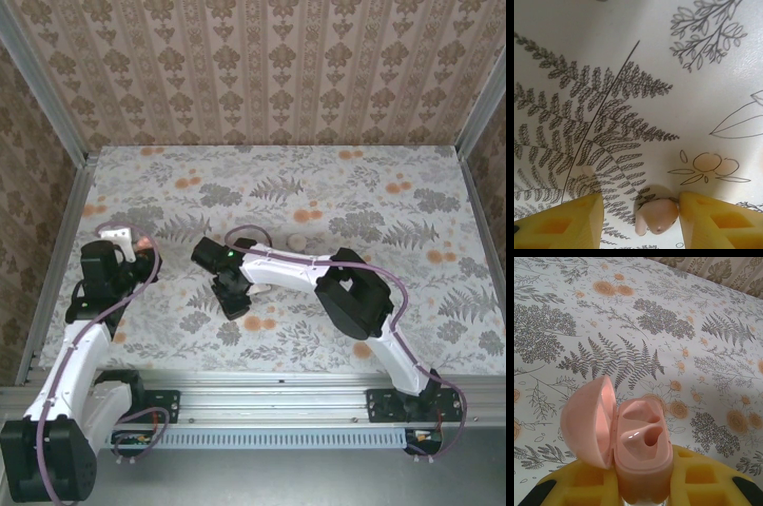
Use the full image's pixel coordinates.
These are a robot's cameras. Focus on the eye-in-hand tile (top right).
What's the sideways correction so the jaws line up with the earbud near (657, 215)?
right: 0.7 cm
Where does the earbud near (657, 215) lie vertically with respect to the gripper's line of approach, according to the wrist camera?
down: 0.1 cm
